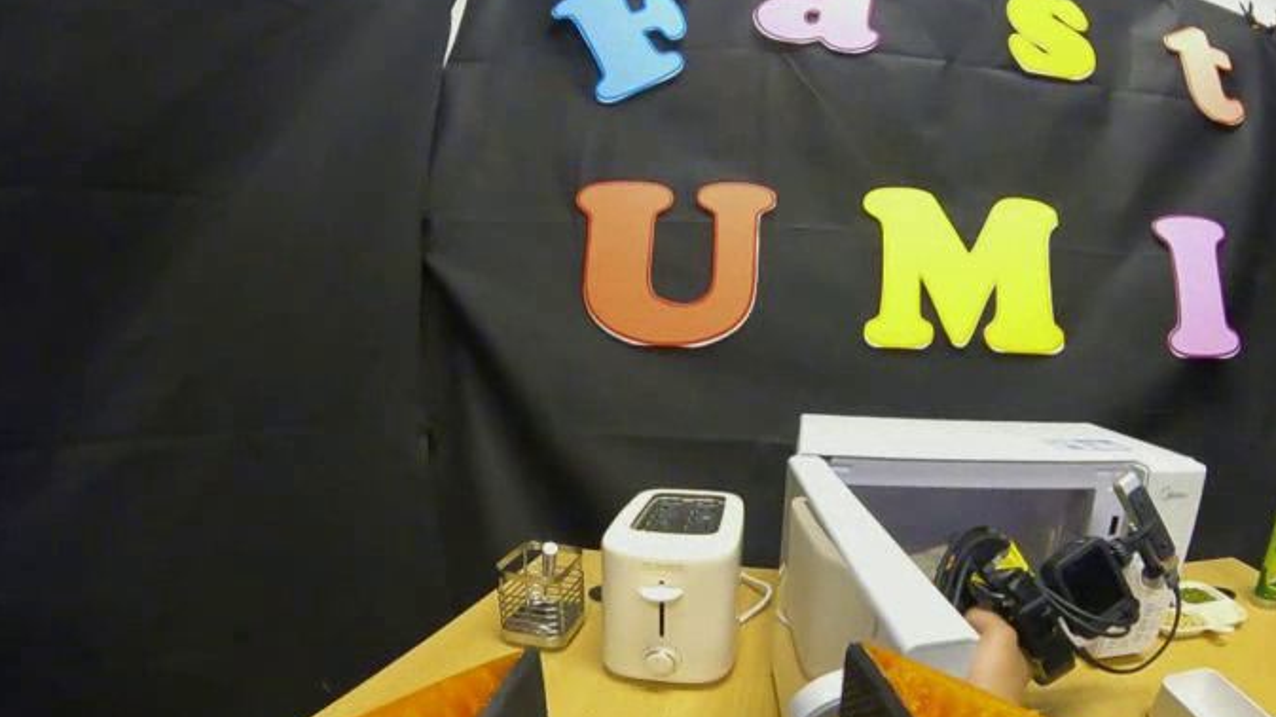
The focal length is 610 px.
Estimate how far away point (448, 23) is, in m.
0.815
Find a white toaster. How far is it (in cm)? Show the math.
Location: (672, 543)
Edges: (601, 586), (738, 586)
Apparent size = 738 - 601 = 137 px
True size ≈ 11.7 cm
Depth = focal length * true size / apparent size = 610 * 11.7 / 137 = 52.1 cm
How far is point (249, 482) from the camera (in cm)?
60.3
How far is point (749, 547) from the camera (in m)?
0.906
